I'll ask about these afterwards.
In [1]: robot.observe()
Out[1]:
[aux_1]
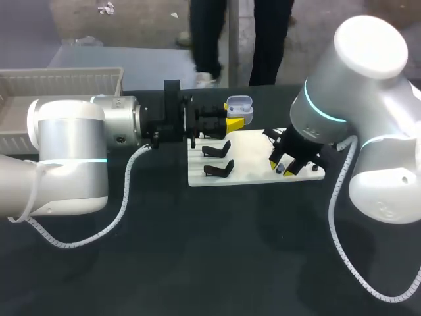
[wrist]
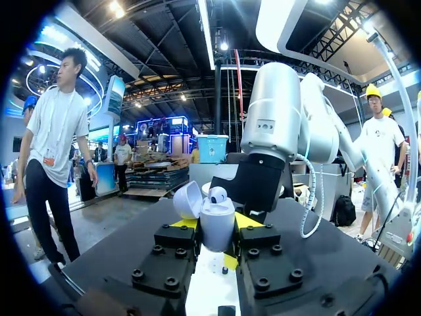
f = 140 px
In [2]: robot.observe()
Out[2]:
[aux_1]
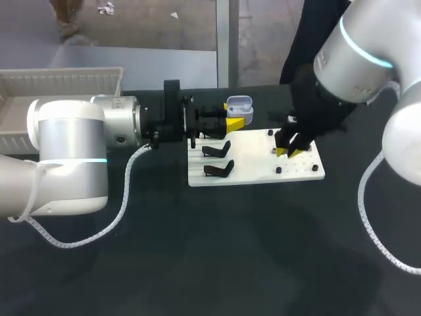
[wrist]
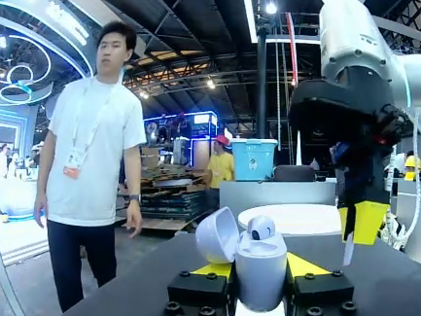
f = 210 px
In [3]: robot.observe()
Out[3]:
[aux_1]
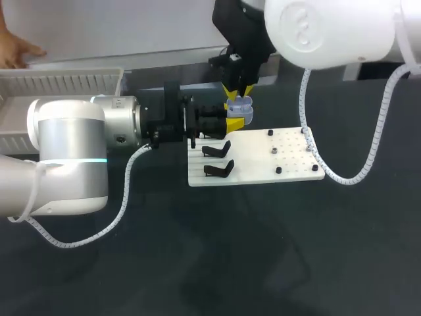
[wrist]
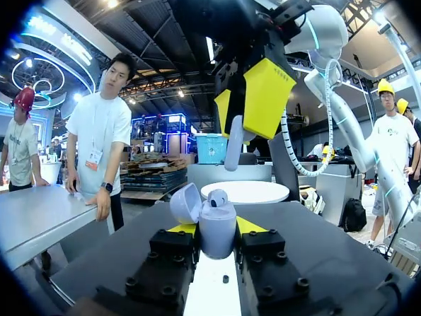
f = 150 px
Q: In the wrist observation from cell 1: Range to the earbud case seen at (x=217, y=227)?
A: The earbud case seen at (x=217, y=227) sits about 8.8 centimetres away.
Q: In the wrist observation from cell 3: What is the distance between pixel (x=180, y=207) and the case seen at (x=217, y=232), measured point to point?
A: Best guess: 2.9 centimetres.
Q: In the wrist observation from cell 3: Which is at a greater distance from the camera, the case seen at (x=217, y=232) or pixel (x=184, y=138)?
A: The farther one is pixel (x=184, y=138).
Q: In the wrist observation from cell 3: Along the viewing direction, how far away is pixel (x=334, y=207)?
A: That's 139.2 centimetres.
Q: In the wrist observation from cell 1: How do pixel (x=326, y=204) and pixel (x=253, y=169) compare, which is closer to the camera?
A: That would be pixel (x=253, y=169).
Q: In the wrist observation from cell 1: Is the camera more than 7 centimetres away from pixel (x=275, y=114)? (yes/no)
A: Yes
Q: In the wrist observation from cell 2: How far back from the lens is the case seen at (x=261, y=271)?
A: It's roughly 8.0 centimetres from the lens.
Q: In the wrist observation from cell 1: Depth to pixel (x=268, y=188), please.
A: Roughly 17.1 centimetres.
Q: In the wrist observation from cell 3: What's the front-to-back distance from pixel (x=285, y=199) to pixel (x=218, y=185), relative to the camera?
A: Pixel (x=218, y=185) is farther by 26.4 centimetres.
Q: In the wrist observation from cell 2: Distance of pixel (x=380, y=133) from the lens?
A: Roughly 13.2 centimetres from the viewpoint.
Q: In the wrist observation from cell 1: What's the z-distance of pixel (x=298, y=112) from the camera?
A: Roughly 18.2 centimetres.
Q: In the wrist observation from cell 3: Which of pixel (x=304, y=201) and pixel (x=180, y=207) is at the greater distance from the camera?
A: Pixel (x=304, y=201) is the more distant one.
